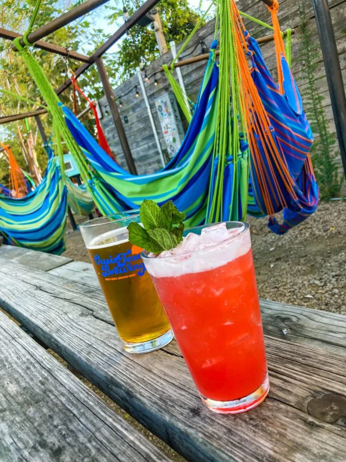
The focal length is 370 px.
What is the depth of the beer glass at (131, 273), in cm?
65.0
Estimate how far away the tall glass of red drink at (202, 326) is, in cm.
46.1
